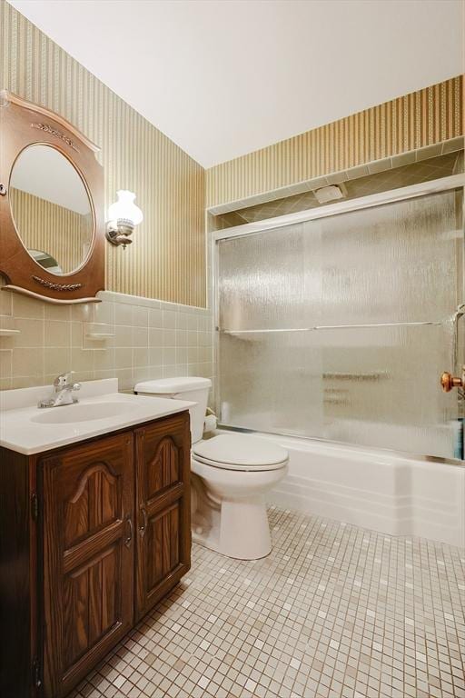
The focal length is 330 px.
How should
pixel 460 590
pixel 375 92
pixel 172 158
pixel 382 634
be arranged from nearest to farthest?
1. pixel 382 634
2. pixel 460 590
3. pixel 375 92
4. pixel 172 158

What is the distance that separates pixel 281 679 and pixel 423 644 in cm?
50

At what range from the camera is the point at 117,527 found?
1.00m

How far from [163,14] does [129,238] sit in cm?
92

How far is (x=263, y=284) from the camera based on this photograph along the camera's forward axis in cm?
237

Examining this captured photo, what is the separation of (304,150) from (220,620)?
96.6 inches

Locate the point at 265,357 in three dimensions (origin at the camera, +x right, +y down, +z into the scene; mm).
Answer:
(238, 62, 2369)

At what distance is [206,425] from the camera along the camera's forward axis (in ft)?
6.77

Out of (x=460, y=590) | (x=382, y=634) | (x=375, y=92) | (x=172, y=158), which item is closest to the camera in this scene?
(x=382, y=634)

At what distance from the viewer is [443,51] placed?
1510mm

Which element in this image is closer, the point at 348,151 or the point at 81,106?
the point at 81,106

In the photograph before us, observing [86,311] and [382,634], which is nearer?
[382,634]

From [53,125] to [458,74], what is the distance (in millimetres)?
1937

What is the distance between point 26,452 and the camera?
765mm

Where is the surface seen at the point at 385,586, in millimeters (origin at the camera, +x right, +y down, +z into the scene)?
(629, 977, 1355)

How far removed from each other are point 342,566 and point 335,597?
21 cm

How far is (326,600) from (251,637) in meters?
0.35

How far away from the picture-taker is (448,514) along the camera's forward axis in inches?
65.4

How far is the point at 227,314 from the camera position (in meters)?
2.52

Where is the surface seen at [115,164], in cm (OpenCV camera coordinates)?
(-61, -97, 174)

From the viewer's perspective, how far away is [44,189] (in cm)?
138

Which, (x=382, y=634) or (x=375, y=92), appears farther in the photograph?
(x=375, y=92)

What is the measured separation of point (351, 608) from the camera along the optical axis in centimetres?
124
